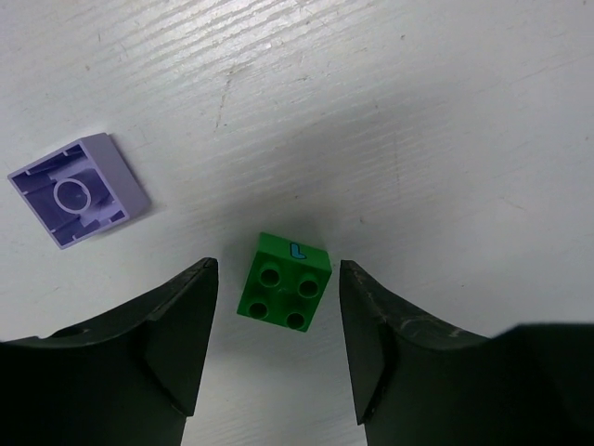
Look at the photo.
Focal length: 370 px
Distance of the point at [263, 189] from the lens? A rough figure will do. 0.15 meters.
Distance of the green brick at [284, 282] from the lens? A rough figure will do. 0.15 meters.
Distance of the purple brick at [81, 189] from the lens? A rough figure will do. 0.14 meters.
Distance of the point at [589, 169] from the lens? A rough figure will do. 0.15 meters.
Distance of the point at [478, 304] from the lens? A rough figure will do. 0.17 meters.
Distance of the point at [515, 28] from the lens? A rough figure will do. 0.13 meters.
